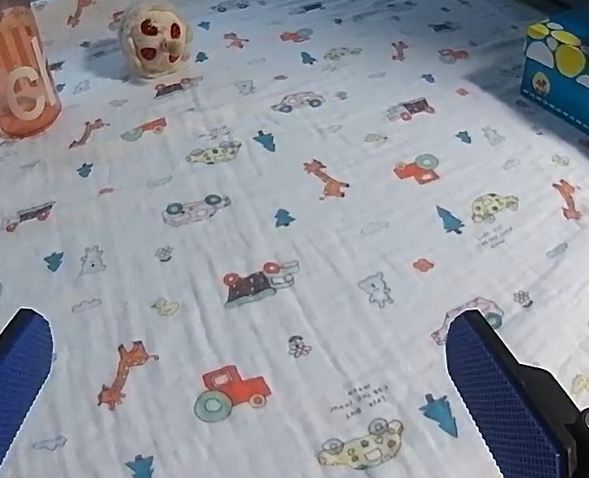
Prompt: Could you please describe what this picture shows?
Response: The picture shows a white cloth with a colourful children's print, on which rest an orange container, a cream-coloured item with red spots and a blue box with yellow and white ovals, while two blue gripper fingers appear in the foreground.

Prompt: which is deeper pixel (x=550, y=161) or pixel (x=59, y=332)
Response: pixel (x=550, y=161)

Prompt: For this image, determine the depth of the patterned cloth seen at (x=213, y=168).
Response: approx. 42.8 centimetres

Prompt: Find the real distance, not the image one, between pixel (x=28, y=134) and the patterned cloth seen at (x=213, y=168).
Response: approx. 21.2 centimetres

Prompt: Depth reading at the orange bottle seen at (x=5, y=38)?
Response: approx. 38.8 centimetres

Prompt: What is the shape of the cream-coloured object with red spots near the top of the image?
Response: The object is roughly round, like a ball.

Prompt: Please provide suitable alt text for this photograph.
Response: Two blue gripper fingers extend over a white cloth printed with animals, vehicles and trees, with a few objects near the far edge.

